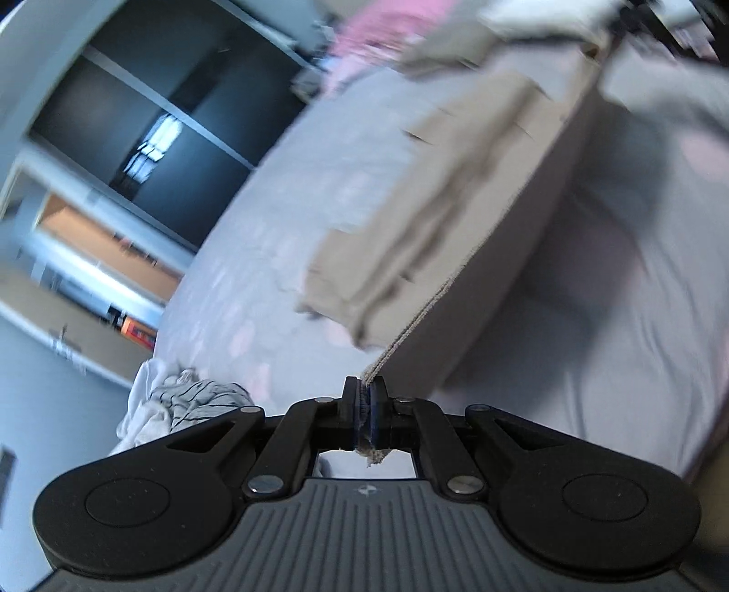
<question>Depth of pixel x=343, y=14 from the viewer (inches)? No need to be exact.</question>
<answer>51 inches.</answer>
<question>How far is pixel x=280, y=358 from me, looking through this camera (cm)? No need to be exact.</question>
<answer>42 centimetres.</answer>
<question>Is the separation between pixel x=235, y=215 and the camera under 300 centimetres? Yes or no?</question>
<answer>Yes.</answer>
